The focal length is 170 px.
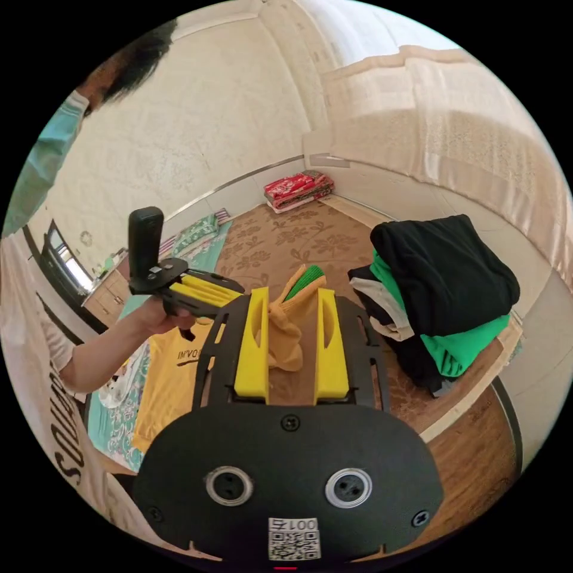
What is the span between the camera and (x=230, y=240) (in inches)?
47.46

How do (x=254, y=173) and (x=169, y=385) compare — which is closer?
(x=169, y=385)

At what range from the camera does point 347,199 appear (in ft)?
3.45

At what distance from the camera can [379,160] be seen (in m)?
0.60

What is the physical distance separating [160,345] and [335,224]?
3.527 feet

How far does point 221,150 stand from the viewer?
1.18 meters

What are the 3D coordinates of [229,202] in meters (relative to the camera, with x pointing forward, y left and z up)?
(1.535, 0.608, 0.932)

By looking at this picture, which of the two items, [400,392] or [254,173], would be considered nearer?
[400,392]

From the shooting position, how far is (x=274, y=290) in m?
0.66

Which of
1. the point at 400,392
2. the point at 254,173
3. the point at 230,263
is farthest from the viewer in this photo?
the point at 254,173

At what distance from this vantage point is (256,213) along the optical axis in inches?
57.40

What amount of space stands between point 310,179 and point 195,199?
1.18 m

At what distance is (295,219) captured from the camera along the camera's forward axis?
106.6 cm

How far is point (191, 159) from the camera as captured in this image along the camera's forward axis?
45.09 inches

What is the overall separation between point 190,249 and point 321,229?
1.22 m

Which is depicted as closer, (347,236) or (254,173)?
(347,236)

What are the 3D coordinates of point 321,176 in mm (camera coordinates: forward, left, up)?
(1105, -258, 887)

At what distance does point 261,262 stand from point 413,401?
31.96 inches

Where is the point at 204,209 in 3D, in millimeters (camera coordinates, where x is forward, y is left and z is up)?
(1515, 880, 864)

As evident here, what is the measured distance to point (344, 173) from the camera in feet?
3.09

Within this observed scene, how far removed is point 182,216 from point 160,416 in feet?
5.90

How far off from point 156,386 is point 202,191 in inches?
67.38

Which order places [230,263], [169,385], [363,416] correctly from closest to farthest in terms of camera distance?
[363,416] < [169,385] < [230,263]
